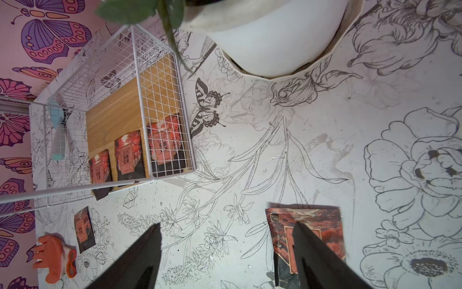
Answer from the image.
<question>What does the arm have to do, in the gripper's frame, to bring its fingertips to the white pot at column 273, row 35, in centimeters? Return JSON. Positive means right and up and forward.</question>
<answer>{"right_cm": 3.2, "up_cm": 9.9, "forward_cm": 7.1}</answer>
